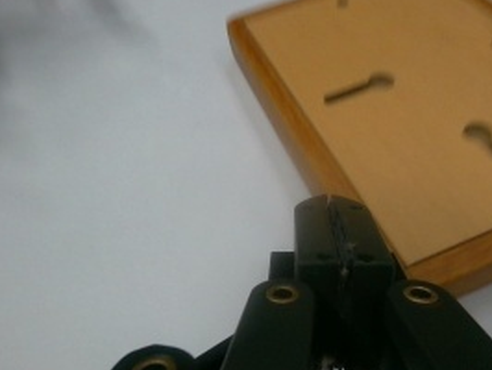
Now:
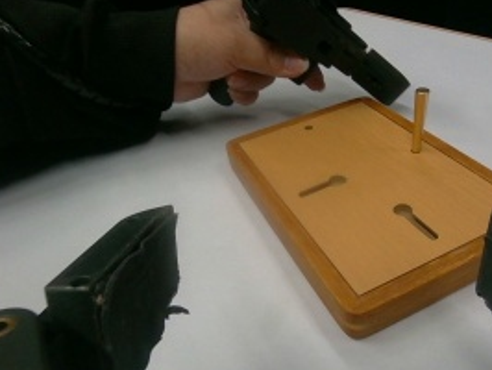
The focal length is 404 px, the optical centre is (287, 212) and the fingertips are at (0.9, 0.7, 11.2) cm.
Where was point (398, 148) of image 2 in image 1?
[474, 38]
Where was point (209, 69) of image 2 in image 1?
out of view
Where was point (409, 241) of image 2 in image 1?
[487, 182]
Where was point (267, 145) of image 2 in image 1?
[283, 26]
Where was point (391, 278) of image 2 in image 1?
[458, 241]
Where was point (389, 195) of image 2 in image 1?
[457, 108]
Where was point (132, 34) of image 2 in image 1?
out of view
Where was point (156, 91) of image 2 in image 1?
out of view
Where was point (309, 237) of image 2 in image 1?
[337, 166]
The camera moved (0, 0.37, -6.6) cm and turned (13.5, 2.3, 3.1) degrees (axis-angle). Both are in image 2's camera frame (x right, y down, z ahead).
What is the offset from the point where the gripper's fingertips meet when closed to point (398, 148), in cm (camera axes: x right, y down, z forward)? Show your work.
Match in image 1: (474, 38)
Lens distortion: small
With the camera's turn undone = (474, 38) rotated by (-13.5, -2.3, -3.1) degrees = (436, 136)
Shift in x = 436 - 398 = 38 px
Pixels from centre = 436 - 287 = 149 px
Depth = (focal length * move right - pixels from centre * move ahead) / shift = (404 * 0 - 149 * (-6.6)) / 38 = (0 - (-983.4)) / 38 = 983.4 / 38 = 25.9 cm
Right of the camera = (x - centre x) * depth / focal length = (398 - 287) * 25.9 / 404 = 7.1 cm
Down from the camera = (y - centre y) * depth / focal length = (148 - 212) * 25.9 / 404 = -4.1 cm
Offset = (right, down, depth) - fingertips = (7.1, -4.1, 25.9) - (0.9, 0.7, 11.2) = (6.2, -4.8, 14.7) cm
Would closing now pinch that exact spot? no
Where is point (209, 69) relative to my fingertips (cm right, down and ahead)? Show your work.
Match in image 1: out of view, so can't triangulate
Depth ≈ 31.1 cm
Right of the camera = (x - centre x) * depth / focal length = (209 - 287) * 31.1 / 404 = -6.0 cm
Down from the camera = (y - centre y) * depth / focal length = (69 - 212) * 31.1 / 404 = -11.0 cm
Offset = (right, down, depth) - fingertips = (-6.0, -11.0, 31.1) - (0.9, 0.7, 11.2) = (-6.9, -11.7, 19.9) cm
Would closing now pinch that exact spot? no
